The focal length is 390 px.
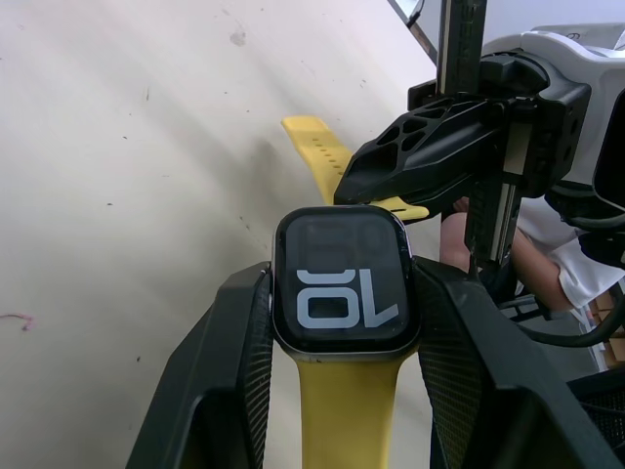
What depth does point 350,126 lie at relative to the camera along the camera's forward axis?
0.26 metres

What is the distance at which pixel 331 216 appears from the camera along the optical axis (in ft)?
0.33

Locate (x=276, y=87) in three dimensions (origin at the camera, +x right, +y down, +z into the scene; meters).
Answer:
(-0.020, -0.084, 0.222)

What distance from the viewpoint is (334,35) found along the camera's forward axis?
12.02 inches

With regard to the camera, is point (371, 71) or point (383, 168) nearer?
point (383, 168)

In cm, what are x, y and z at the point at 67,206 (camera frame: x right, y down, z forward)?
(-7.6, -0.9, 12.0)

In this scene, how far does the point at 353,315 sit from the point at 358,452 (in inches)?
1.25

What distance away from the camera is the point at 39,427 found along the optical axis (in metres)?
0.09

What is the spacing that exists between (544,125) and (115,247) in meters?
0.15

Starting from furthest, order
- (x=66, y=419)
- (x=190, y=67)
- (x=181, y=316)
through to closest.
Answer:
(x=190, y=67) > (x=181, y=316) > (x=66, y=419)

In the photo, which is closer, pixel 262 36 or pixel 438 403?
pixel 438 403

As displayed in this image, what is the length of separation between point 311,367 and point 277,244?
30 millimetres

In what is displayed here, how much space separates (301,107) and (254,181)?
0.07 m

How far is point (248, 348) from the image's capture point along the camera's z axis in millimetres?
64

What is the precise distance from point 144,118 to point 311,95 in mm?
121

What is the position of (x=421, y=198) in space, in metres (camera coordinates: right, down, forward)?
(0.034, -0.011, 0.121)

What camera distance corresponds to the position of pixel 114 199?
131 mm

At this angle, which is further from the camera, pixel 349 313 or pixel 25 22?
pixel 25 22

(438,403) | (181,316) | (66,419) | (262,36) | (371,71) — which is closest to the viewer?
(438,403)

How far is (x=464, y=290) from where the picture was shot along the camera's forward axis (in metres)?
0.07

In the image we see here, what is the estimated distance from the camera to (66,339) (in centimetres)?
10.5

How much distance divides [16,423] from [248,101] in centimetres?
16.2

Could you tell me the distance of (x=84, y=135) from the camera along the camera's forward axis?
0.438 feet
